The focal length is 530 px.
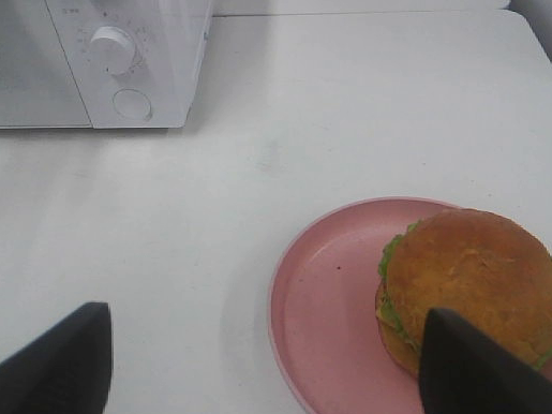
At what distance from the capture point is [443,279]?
302 mm

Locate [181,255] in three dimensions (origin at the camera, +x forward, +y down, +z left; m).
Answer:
(0.430, 0.039, 0.076)

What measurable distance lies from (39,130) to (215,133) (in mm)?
181

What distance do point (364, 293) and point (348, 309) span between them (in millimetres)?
18

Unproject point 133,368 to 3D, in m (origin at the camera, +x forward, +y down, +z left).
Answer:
(0.367, 0.110, 0.097)

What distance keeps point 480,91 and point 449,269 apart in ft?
1.043

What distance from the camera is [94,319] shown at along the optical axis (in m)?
0.104

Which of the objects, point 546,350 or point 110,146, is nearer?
point 546,350

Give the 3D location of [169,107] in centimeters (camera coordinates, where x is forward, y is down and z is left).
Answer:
(50.9, -9.4, 10.1)

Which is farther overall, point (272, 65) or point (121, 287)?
point (272, 65)

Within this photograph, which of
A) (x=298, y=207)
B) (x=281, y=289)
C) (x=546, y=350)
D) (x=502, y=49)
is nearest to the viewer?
(x=546, y=350)

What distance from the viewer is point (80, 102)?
0.506 m

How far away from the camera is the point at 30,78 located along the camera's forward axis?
488mm

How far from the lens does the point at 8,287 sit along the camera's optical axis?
16.34 inches

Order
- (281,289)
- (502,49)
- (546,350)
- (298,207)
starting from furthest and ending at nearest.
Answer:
(502,49), (298,207), (281,289), (546,350)

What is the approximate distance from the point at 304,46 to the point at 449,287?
41.1cm

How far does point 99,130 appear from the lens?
545mm

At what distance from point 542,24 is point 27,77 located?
1.989ft

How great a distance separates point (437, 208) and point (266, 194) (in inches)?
5.70

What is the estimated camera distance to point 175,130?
542 millimetres

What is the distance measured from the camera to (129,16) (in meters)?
0.438

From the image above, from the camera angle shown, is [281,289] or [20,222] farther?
[20,222]

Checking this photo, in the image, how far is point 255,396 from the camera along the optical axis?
35.0cm
